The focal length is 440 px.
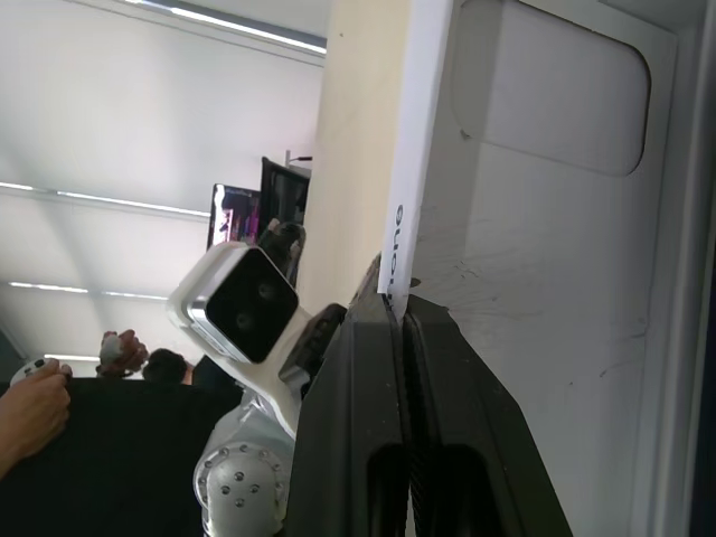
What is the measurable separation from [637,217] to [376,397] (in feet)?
0.356

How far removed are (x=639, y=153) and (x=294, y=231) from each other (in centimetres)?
19.2

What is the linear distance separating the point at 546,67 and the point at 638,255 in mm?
60

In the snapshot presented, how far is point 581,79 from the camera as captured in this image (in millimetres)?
123

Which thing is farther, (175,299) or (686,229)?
(175,299)

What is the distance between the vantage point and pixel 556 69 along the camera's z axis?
0.397 ft

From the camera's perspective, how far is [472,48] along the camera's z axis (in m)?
0.115

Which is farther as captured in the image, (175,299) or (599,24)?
(175,299)

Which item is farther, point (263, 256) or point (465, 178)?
point (263, 256)

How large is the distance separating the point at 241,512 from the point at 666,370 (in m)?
0.231

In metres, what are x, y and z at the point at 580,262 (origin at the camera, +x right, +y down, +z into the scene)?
(0.064, -0.002, 0.123)

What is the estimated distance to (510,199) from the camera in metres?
0.117

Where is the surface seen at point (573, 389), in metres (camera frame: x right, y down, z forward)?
(0.063, 0.035, 0.126)

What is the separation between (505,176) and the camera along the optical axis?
0.117 meters

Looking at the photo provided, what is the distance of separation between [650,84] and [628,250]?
0.169 feet

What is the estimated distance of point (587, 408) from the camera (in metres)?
0.127

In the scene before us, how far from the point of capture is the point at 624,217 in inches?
5.02

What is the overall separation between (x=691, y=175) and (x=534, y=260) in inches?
2.31

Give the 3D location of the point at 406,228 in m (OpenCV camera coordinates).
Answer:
(0.011, -0.008, 0.089)

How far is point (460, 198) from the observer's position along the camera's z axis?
0.115 m

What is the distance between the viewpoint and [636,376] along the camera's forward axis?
12.9cm
